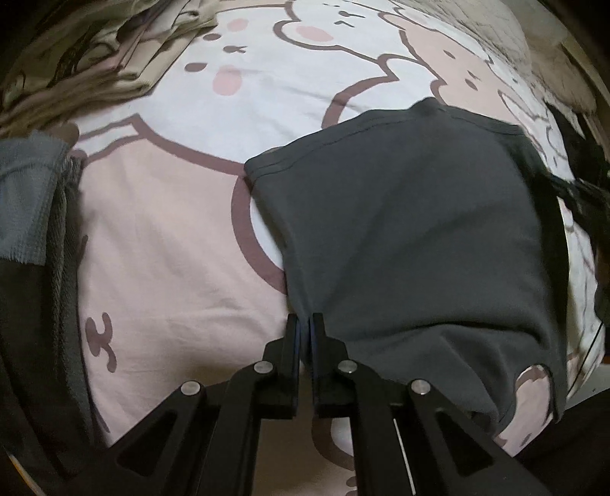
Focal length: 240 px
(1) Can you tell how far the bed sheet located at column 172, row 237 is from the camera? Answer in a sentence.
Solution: From where the picture was taken, the bed sheet located at column 172, row 237 is about 12.3 cm away.
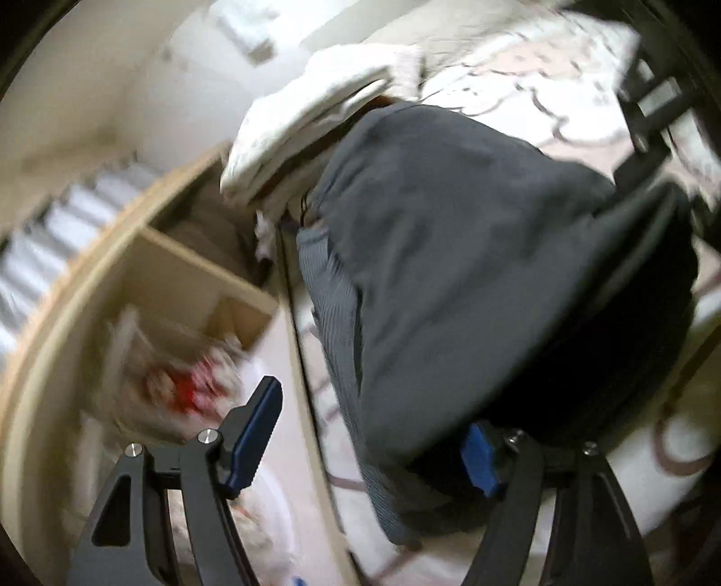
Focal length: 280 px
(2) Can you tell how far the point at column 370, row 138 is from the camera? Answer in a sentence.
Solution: From where the picture was taken, the point at column 370, row 138 is about 16.9 cm away.
